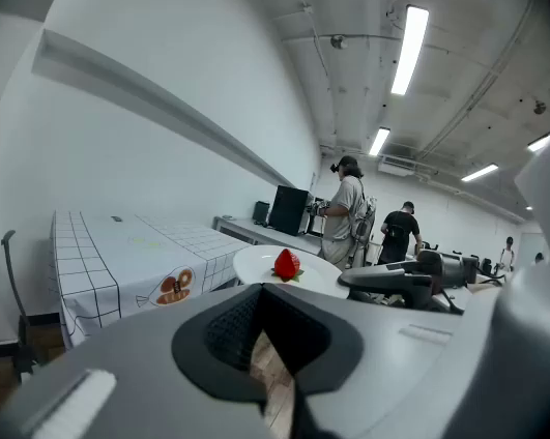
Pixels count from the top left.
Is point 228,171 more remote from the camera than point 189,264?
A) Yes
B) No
A
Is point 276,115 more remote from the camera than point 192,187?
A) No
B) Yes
B
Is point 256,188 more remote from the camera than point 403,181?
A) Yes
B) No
B
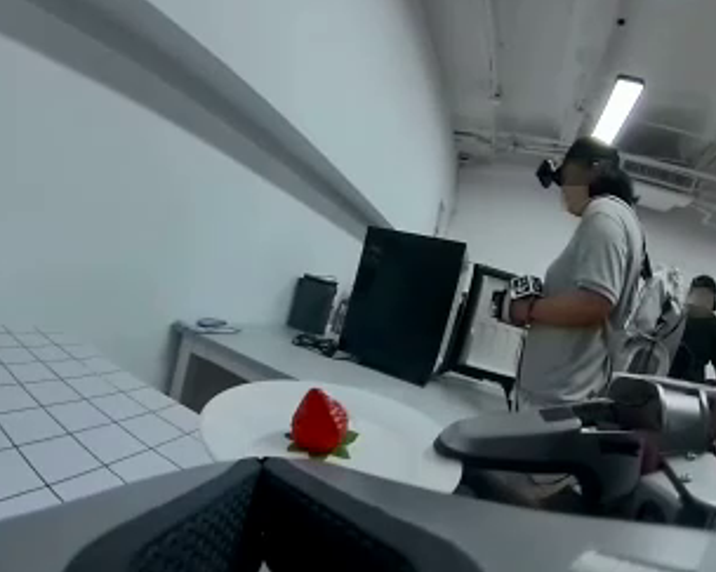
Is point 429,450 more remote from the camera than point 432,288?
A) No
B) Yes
A
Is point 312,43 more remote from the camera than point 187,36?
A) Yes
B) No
A
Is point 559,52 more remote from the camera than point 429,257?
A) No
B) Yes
B
